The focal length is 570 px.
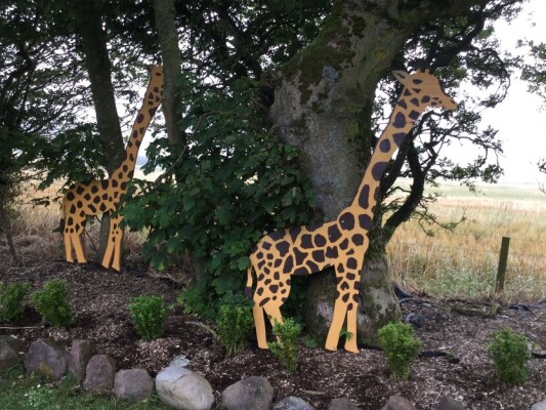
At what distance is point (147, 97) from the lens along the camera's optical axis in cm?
660

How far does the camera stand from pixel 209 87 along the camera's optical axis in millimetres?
5846

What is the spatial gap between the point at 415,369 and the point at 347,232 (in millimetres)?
1116

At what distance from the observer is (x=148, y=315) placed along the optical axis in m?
4.52

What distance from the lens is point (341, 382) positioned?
3987 mm

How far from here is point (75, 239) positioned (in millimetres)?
7167

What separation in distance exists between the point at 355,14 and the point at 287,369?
2.86 meters

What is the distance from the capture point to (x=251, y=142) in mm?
4411

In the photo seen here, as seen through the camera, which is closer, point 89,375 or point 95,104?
point 89,375

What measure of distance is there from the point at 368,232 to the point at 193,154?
5.25 ft

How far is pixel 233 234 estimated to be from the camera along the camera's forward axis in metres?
4.61

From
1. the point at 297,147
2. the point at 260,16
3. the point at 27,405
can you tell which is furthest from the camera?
the point at 260,16

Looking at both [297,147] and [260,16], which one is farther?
[260,16]

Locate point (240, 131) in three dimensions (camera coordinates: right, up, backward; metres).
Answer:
(-0.26, 0.59, -4.58)

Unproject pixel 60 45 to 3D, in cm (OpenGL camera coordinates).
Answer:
(-313, 235, -834)

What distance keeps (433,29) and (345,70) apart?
6.94 ft

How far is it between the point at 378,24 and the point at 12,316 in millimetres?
4100

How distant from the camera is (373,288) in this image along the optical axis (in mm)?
4730

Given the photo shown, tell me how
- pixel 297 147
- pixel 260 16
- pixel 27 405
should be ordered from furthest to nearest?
1. pixel 260 16
2. pixel 297 147
3. pixel 27 405

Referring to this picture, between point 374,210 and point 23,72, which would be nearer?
point 374,210

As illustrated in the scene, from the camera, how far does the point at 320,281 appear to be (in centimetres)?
472

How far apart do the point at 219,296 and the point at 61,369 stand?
1.38m

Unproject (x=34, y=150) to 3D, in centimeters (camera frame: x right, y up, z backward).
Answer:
(-279, 64, -659)
